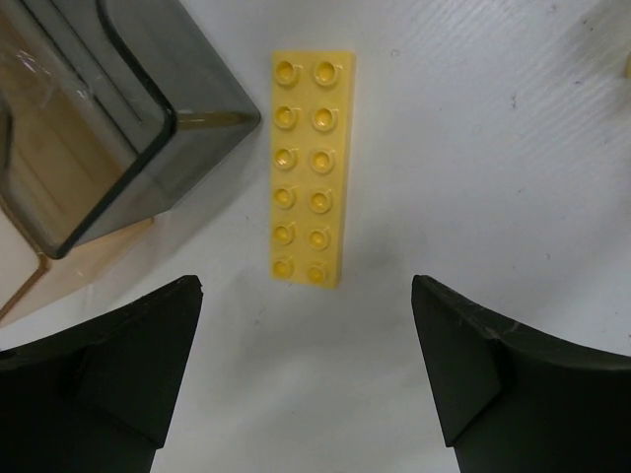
tool tip to the yellow lego plate at (312, 81), distance please
Roughly is fine. -> 8 cm.
